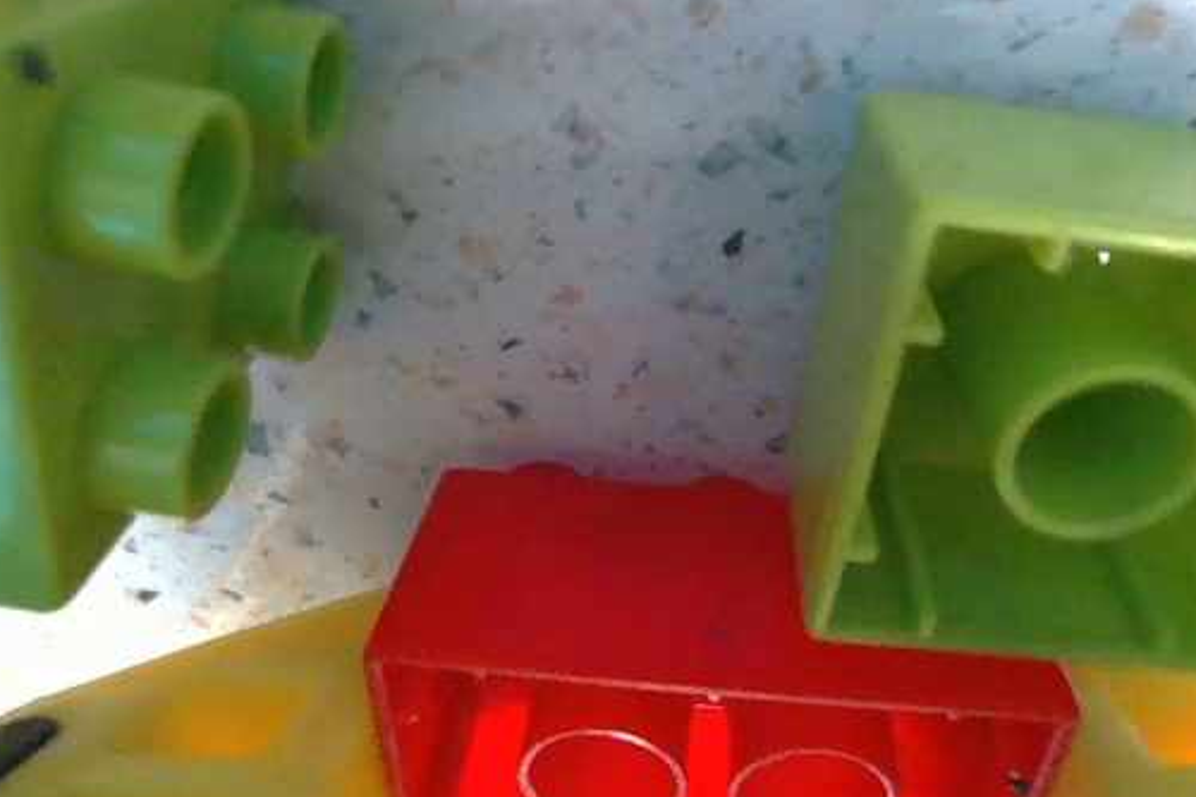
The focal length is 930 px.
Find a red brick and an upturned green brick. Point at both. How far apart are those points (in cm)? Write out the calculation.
Red brick: pixel (714, 668), depth ≈ 6.3 cm
Upturned green brick: pixel (1096, 429), depth ≈ 6.2 cm
Offset in the image plane ≈ 3.0 cm
Depth offset = 6.3 - 6.2 = 0.1 cm
Total distance = √(offset in the image plane² + depth offset²) = √(3.0² + 0.1²) = 3.0 cm
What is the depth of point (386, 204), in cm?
7.1
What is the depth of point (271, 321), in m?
0.062
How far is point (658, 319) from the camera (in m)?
0.076
